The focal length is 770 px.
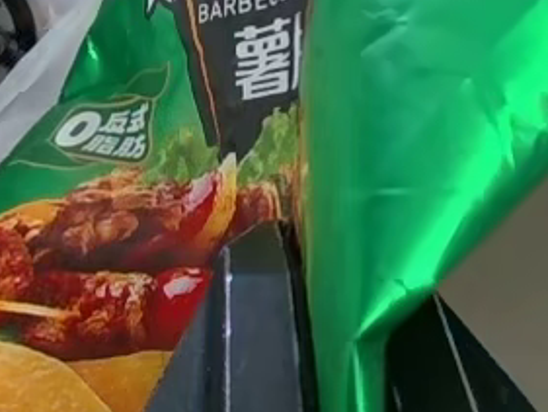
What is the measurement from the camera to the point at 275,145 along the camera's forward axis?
0.365 ft

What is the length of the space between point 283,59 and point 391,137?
49 mm

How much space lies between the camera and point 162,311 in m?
0.107

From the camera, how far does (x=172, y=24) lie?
137mm

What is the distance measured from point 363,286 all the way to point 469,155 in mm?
14

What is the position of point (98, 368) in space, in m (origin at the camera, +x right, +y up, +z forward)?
(-0.024, -0.022, 0.106)

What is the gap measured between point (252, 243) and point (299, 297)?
0.011 meters

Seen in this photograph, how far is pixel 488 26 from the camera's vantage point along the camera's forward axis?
0.070m

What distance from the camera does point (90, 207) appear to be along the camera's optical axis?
5.00 inches

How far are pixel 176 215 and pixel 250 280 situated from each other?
0.046 meters

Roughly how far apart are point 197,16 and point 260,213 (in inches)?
1.67

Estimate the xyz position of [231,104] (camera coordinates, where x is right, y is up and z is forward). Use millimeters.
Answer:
(-7, 16, 121)

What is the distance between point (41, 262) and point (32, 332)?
0.013m

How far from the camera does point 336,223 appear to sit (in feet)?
0.223

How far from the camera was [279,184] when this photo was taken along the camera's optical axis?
107 millimetres

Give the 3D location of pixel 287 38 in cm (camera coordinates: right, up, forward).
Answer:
(0.2, 2.5, 11.4)

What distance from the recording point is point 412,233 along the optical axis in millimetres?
65

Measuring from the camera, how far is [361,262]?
0.065 m
